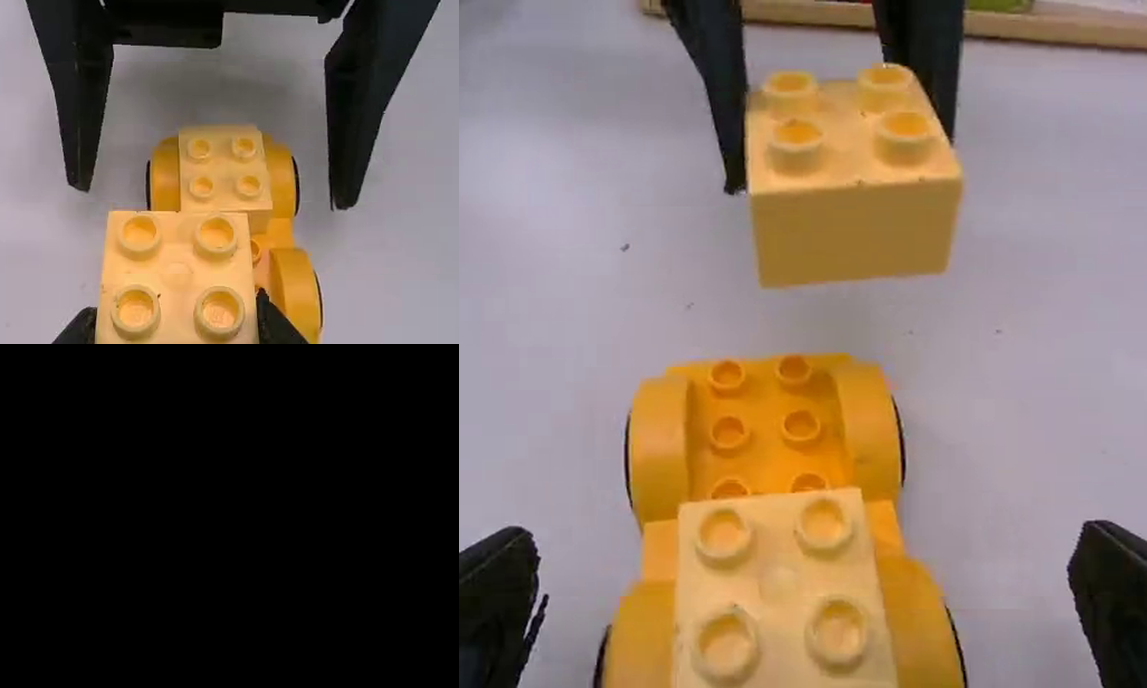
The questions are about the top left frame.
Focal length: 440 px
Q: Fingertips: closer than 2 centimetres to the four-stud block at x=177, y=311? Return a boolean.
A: True
